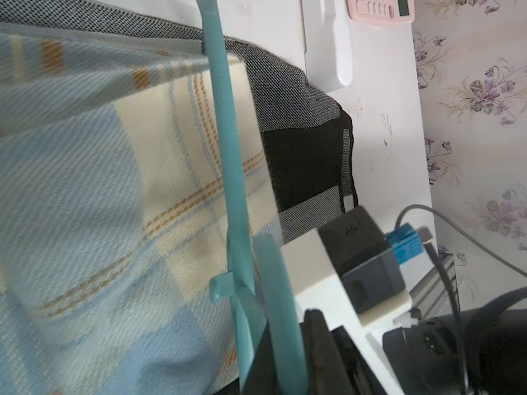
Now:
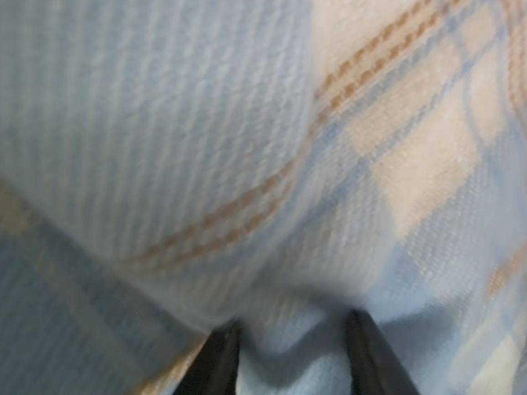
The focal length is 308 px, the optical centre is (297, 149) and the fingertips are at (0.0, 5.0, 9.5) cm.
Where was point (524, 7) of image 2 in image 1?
[247, 193]
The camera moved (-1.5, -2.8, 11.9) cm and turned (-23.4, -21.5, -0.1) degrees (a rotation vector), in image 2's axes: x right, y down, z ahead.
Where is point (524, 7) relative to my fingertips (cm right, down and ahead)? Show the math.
In image 1: (247, 193)
Lens distortion: small
Corrected for the turn = (247, 193) rotated by (23.4, 21.5, 0.1) degrees = (366, 63)
Disparity in x = 366 - 524 = -158 px
Pixels from centre = 366 - 297 = 69 px
Depth = (focal length * move right - pixels from centre * move ahead) / disparity = (308 * (-1.5) - 69 * 11.9) / (-158) = (-462 - 821.1) / (-158) = -1283.1 / (-158) = 8.1 cm
Right of the camera ≈ 6.0 cm
Down from the camera ≈ -3.5 cm
Offset = (right, down, depth) - fingertips = (6.0, -3.5, 8.1) - (0.0, 5.0, 9.5) = (6.0, -8.5, -1.4) cm
Between the fingers? no
